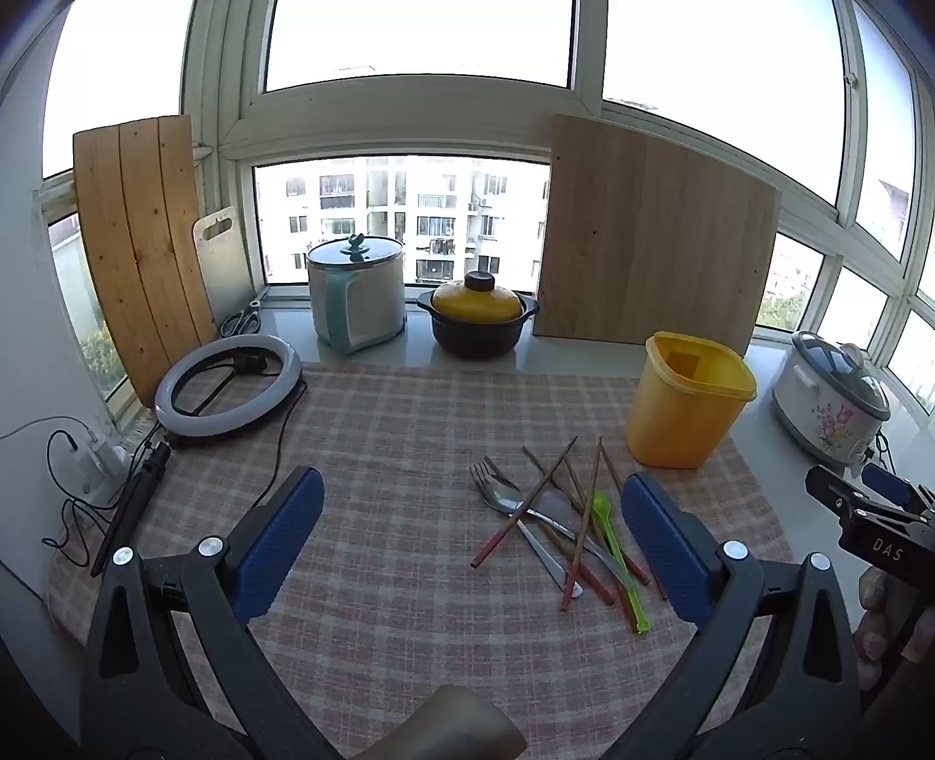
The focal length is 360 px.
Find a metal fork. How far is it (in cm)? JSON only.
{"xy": [553, 566], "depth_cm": 30.3}
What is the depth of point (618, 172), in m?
0.515
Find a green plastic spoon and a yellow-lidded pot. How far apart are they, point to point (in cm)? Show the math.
Green plastic spoon: pixel (599, 505), depth ≈ 34.8 cm
Yellow-lidded pot: pixel (478, 301), depth ≈ 54.6 cm
Difference across the image ≈ 27.8 cm
Depth difference = 54.6 - 34.8 = 19.8 cm
Straight-line distance = √(difference across the image² + depth difference²) = √(27.8² + 19.8²) = 34.1 cm
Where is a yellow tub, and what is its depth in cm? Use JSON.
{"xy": [696, 386], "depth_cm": 32.3}
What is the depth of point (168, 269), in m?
0.411
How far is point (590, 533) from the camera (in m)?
0.332
